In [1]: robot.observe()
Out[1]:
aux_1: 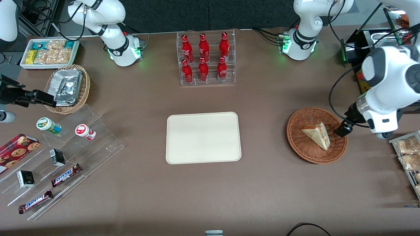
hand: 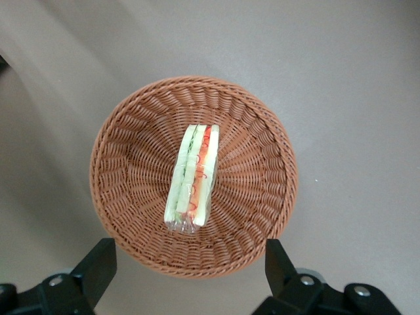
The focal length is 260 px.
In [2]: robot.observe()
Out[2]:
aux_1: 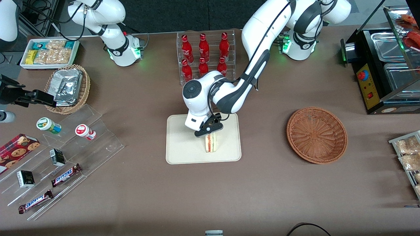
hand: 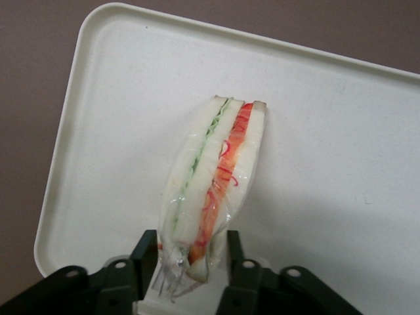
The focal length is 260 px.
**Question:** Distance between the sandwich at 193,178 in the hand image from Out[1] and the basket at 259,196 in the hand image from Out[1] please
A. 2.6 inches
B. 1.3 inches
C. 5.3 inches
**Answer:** C

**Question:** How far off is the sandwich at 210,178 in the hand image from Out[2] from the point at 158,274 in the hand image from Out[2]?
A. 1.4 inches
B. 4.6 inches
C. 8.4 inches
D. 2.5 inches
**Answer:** B

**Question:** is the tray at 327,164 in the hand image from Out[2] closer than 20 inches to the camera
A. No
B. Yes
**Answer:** B

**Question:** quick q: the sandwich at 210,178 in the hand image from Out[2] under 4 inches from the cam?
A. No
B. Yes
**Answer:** A

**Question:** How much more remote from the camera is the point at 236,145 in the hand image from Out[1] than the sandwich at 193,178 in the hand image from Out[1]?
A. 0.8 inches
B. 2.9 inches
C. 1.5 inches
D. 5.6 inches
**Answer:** B

